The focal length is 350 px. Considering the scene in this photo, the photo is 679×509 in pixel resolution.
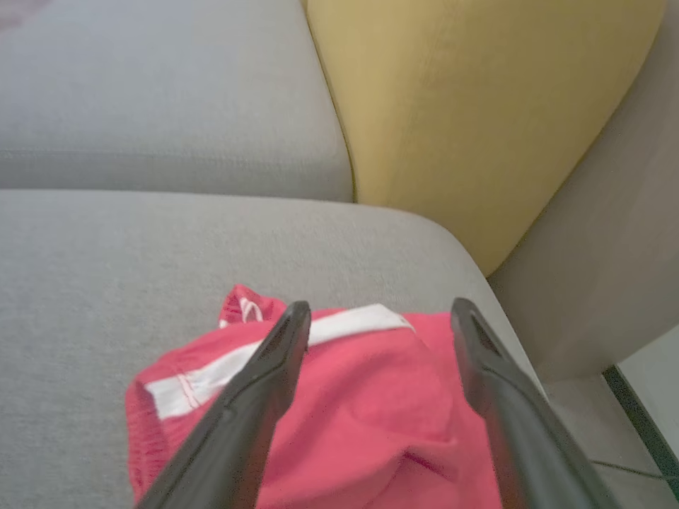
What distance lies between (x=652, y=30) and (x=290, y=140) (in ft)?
1.540

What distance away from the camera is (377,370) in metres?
0.180

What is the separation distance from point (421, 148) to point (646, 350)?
0.680 m

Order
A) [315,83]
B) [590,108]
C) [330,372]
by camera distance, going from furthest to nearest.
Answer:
[315,83], [590,108], [330,372]

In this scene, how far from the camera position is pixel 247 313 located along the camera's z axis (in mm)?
238

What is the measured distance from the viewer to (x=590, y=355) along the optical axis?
0.623 metres

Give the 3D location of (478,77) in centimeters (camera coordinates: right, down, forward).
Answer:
(15.2, -19.4, 38.2)

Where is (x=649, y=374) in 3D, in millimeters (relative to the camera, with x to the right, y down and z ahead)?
(660, 253, 650)

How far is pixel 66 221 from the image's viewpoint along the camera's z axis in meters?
0.325

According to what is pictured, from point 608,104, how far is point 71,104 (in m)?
0.695

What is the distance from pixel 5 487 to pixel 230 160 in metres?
0.402

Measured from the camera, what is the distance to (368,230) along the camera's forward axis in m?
0.401

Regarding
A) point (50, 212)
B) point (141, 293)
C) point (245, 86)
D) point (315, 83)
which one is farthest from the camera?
point (315, 83)

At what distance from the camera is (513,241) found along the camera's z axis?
586 mm

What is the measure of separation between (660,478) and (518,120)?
0.782 metres

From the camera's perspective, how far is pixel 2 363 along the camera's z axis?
8.63 inches

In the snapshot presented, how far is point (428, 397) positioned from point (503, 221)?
44.5 centimetres

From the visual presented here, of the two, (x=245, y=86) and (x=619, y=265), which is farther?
(x=245, y=86)

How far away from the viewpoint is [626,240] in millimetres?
436

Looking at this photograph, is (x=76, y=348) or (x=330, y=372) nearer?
(x=330, y=372)

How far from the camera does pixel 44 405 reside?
206 mm

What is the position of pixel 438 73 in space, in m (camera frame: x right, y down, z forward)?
(0.109, -0.200, 0.390)
